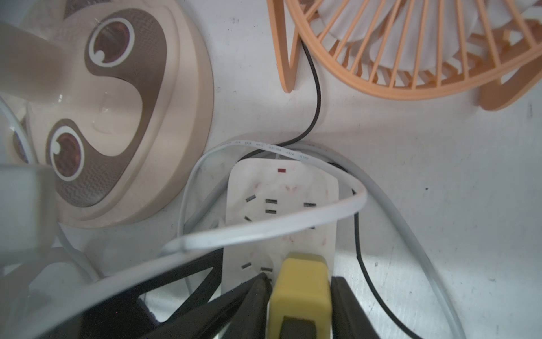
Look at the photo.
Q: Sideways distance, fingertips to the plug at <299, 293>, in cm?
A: 0.5 to the right
